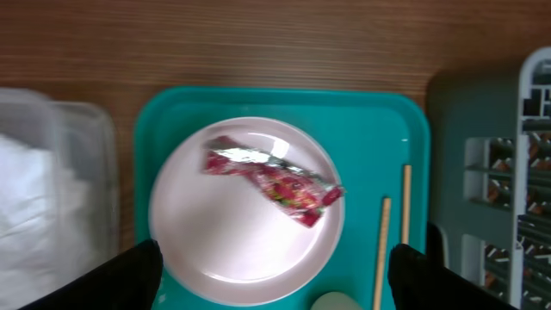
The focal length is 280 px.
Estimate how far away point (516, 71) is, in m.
0.227
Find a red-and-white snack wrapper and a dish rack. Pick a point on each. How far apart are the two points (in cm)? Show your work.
Red-and-white snack wrapper: at (294, 186), depth ~ 25.9 cm
Dish rack: at (488, 104), depth ~ 24.9 cm
Offset in the image plane ~ 19.0 cm
Depth offset = 25.9 - 24.9 = 1.0 cm
Straight-line distance = sqrt(offset in the image plane**2 + depth offset**2) = sqrt(19.0**2 + 1.0**2) = 19.0 cm
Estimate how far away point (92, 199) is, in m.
0.247
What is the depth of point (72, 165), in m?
0.225
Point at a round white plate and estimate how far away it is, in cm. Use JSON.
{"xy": [244, 255], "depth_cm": 29.6}
